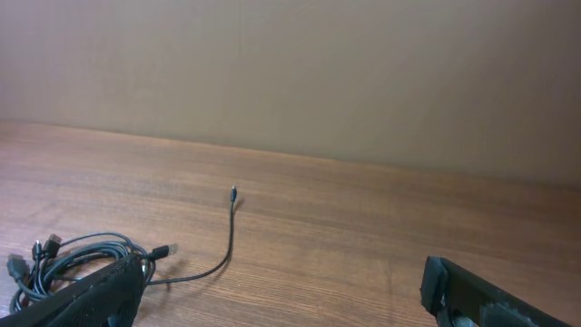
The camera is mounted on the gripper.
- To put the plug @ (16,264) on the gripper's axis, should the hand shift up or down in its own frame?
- Down
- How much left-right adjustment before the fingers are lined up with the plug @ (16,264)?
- Left by 28 centimetres
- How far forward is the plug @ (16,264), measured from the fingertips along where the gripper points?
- 16 centimetres
